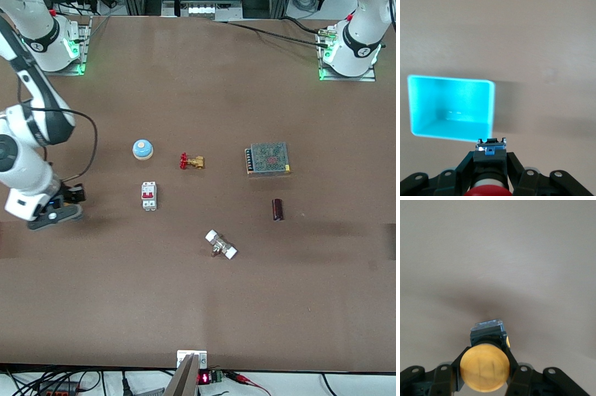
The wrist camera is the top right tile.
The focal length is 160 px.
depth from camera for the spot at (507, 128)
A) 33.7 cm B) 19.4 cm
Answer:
A) 33.7 cm
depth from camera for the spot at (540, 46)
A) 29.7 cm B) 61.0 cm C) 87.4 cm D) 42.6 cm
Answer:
A) 29.7 cm
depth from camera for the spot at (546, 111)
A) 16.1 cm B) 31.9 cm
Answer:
B) 31.9 cm
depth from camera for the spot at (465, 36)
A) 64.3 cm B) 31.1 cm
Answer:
B) 31.1 cm
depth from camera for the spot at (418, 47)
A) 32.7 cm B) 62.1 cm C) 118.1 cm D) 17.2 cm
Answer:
A) 32.7 cm
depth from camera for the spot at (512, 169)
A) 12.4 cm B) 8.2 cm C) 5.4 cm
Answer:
A) 12.4 cm
